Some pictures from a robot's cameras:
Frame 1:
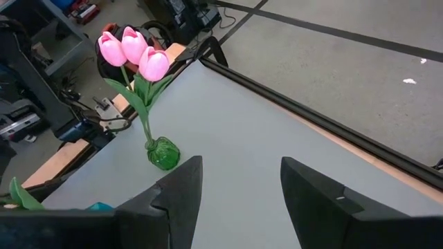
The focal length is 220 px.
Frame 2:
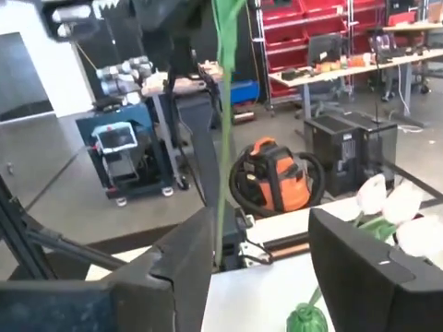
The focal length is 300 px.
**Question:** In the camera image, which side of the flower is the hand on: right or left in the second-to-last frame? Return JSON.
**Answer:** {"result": "right"}

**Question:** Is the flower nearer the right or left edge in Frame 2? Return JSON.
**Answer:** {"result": "right"}

